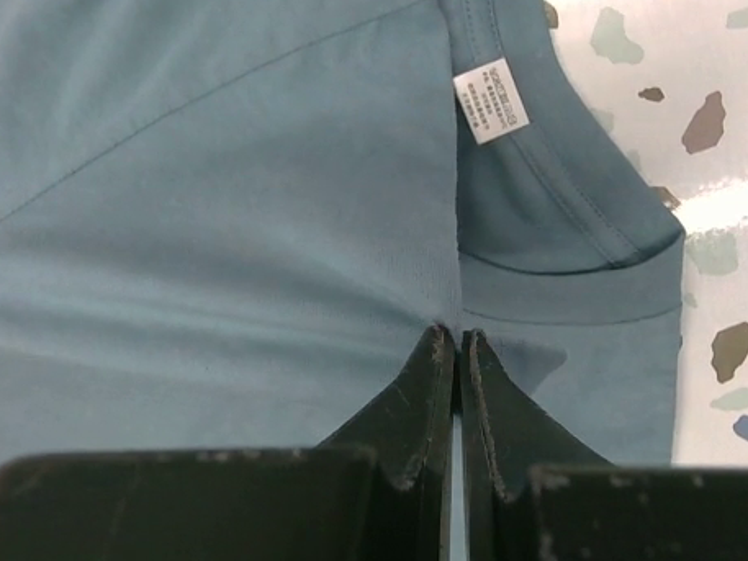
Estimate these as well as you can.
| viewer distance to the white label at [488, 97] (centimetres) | 22.8 |
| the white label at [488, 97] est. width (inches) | 0.8 |
